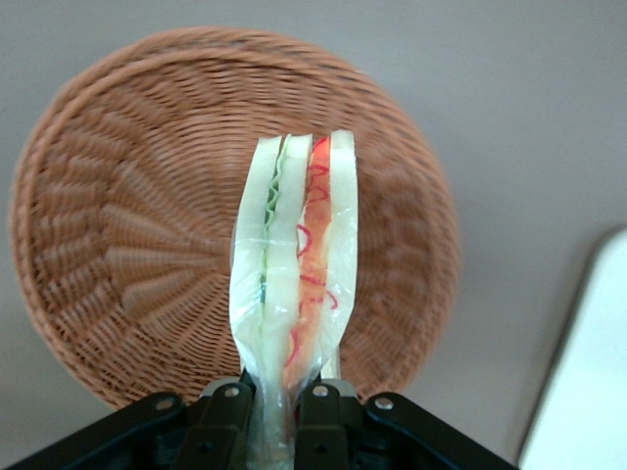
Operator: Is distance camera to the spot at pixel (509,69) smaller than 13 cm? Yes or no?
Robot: No
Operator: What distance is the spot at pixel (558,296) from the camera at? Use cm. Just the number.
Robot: 31.2
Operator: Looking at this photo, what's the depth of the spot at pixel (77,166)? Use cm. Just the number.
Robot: 25.0
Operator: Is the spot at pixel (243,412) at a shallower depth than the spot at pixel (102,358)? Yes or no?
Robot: Yes
